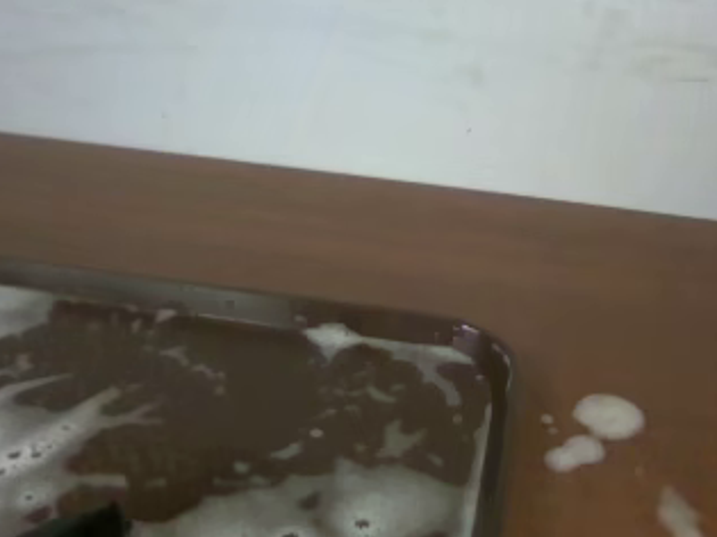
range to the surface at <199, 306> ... 17.8 in
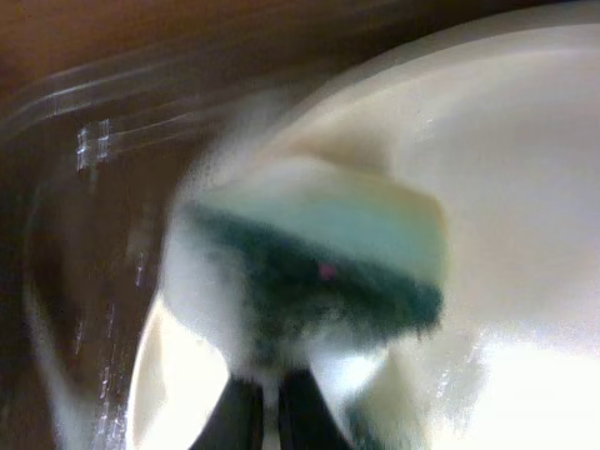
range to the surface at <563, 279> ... 4.1 in
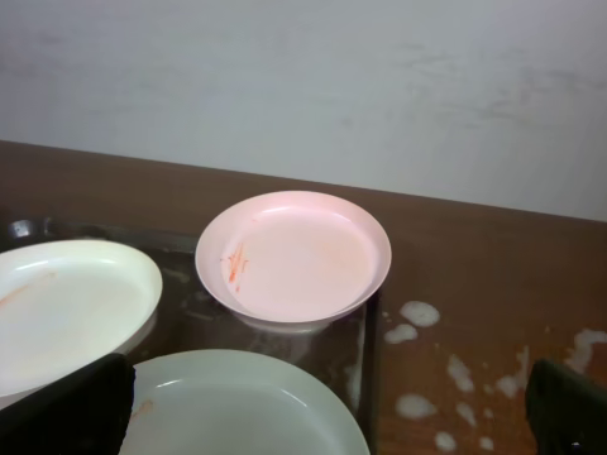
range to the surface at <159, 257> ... 17.1 in
